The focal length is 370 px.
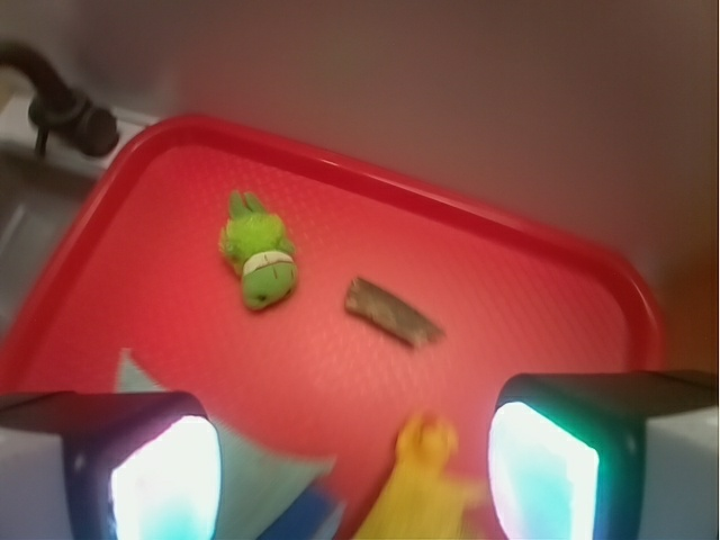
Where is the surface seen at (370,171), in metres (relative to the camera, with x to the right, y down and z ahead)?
(0.020, -0.075, 0.266)

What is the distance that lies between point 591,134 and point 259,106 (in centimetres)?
20.8

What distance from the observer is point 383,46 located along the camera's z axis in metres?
0.19

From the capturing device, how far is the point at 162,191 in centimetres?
27.7

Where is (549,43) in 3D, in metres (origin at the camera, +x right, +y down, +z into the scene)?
(0.096, -0.108, 0.161)

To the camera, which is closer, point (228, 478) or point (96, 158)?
point (228, 478)

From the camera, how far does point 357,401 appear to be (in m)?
0.23

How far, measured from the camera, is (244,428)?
0.22 meters

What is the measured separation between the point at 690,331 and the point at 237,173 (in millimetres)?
330

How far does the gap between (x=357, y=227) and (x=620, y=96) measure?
0.553ft

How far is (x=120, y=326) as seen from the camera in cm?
24.4

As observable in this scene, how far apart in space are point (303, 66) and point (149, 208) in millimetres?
152

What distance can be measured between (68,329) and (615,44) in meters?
0.35

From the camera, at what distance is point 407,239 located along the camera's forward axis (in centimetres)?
26.5

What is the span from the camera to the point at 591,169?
20.9 centimetres

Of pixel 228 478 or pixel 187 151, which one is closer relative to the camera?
pixel 228 478

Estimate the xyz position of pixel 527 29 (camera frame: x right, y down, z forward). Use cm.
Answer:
(8.5, -11.3, 16.1)

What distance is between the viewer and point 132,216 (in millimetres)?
270

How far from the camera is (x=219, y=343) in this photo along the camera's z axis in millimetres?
241

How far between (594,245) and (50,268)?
1.242ft

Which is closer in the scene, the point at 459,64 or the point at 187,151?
the point at 459,64
